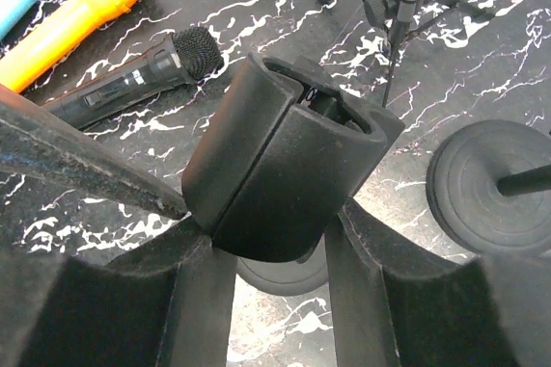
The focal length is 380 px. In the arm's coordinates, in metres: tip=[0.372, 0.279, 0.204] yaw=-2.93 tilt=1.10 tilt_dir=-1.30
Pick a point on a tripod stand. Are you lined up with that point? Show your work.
Tripod stand: at (395, 0)
Where the gripper would land, going straight down: (283, 189)
Gap right in the image ≈ 0.067 m
Gap up in the image ≈ 0.142 m
Image right, in the arm's axes = (cos(yaw), sin(yaw)) = (cos(-2.93), sin(-2.93)) = (-0.978, -0.210)
Image up, in the arm's axes = (-sin(yaw), cos(yaw)) = (0.210, -0.978)
Move = gap right * image right + gap up * image up = 0.067 * (-0.978, -0.210) + 0.142 * (0.210, -0.978) = (-0.036, -0.153) m
Target = tip + move = (0.372, 0.279) + (-0.036, -0.153) = (0.336, 0.126) m
Length of the move = sqrt((-0.036)^2 + (-0.153)^2) = 0.157 m
Lined up (within 0.02 m)? 0.157 >= 0.02, so no
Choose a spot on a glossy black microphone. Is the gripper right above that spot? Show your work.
Glossy black microphone: at (186, 54)
Where the gripper would land, going straight down: (283, 189)
Gap right in the image ≈ -0.102 m
Gap up in the image ≈ 0.133 m
Image right, in the arm's axes = (cos(yaw), sin(yaw)) = (cos(-2.93), sin(-2.93)) = (-0.978, -0.210)
Image up, in the arm's axes = (-sin(yaw), cos(yaw)) = (0.210, -0.978)
Move = gap right * image right + gap up * image up = -0.102 * (-0.978, -0.210) + 0.133 * (0.210, -0.978) = (0.128, -0.109) m
Target = tip + move = (0.372, 0.279) + (0.128, -0.109) = (0.500, 0.170) m
Length of the move = sqrt(0.128^2 + (-0.109)^2) = 0.168 m
Lined up (within 0.02 m)? 0.168 >= 0.02, so no
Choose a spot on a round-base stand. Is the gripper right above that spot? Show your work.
Round-base stand: at (486, 222)
Where the gripper would land, going straight down: (283, 189)
Gap right in the image ≈ 0.142 m
Gap up in the image ≈ -0.010 m
Image right, in the arm's axes = (cos(yaw), sin(yaw)) = (cos(-2.93), sin(-2.93)) = (-0.978, -0.210)
Image up, in the arm's axes = (-sin(yaw), cos(yaw)) = (0.210, -0.978)
Move = gap right * image right + gap up * image up = 0.142 * (-0.978, -0.210) + (-0.010) * (0.210, -0.978) = (-0.141, -0.020) m
Target = tip + move = (0.372, 0.279) + (-0.141, -0.020) = (0.231, 0.259) m
Length of the move = sqrt((-0.141)^2 + (-0.020)^2) = 0.142 m
Lined up (within 0.02 m)? 0.142 >= 0.02, so no
